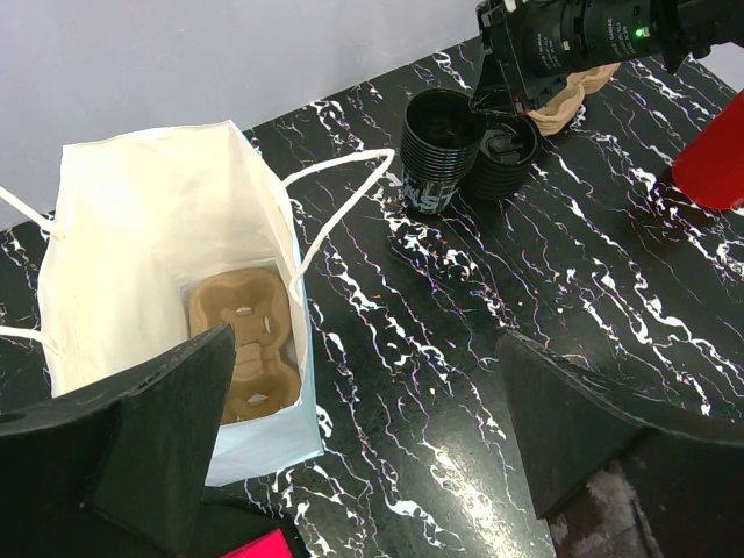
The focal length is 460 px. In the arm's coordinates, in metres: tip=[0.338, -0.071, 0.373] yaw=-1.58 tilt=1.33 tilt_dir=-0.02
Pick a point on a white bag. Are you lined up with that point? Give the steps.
White bag: pixel (166, 208)
Going straight down, the gripper lands at: (359, 457)
Error right in the picture: about -0.166 m
Error up in the picture: about 0.172 m
Picture right, in the arm's axes = (cos(yaw), sin(yaw)) = (cos(-1.58), sin(-1.58)) = (-0.009, -1.000)
Picture up, in the arm's axes = (-sin(yaw), cos(yaw)) = (1.000, -0.009)
Move = error right * picture right + error up * picture up = -0.166 * (-0.009, -1.000) + 0.172 * (1.000, -0.009) = (0.173, 0.164) m
Goal = tip + move = (0.338, -0.071) + (0.173, 0.164) = (0.511, 0.093) m
Distance to move = sqrt(0.173^2 + 0.164^2) = 0.238 m
Lined up (within 0.02 m)? 0.238 >= 0.02, so no
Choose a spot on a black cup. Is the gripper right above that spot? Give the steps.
Black cup: pixel (443, 134)
Going straight down, the gripper lands at: (359, 457)
Error right in the picture: about 0.092 m
Error up in the picture: about 0.355 m
Picture right, in the arm's axes = (cos(yaw), sin(yaw)) = (cos(-1.58), sin(-1.58)) = (-0.009, -1.000)
Picture up, in the arm's axes = (-sin(yaw), cos(yaw)) = (1.000, -0.009)
Move = error right * picture right + error up * picture up = 0.092 * (-0.009, -1.000) + 0.355 * (1.000, -0.009) = (0.354, -0.095) m
Goal = tip + move = (0.338, -0.071) + (0.354, -0.095) = (0.692, -0.166) m
Distance to move = sqrt(0.354^2 + (-0.095)^2) = 0.367 m
Lined up (within 0.02 m)? 0.367 >= 0.02, so no
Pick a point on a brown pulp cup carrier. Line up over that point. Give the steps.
Brown pulp cup carrier: pixel (247, 299)
Going straight down, the gripper lands at: (359, 457)
Error right in the picture: about -0.134 m
Error up in the picture: about 0.167 m
Picture right, in the arm's axes = (cos(yaw), sin(yaw)) = (cos(-1.58), sin(-1.58)) = (-0.009, -1.000)
Picture up, in the arm's axes = (-sin(yaw), cos(yaw)) = (1.000, -0.009)
Move = error right * picture right + error up * picture up = -0.134 * (-0.009, -1.000) + 0.167 * (1.000, -0.009) = (0.168, 0.132) m
Goal = tip + move = (0.338, -0.071) + (0.168, 0.132) = (0.506, 0.061) m
Distance to move = sqrt(0.168^2 + 0.132^2) = 0.214 m
Lined up before moving (within 0.02 m)? 0.214 >= 0.02, so no
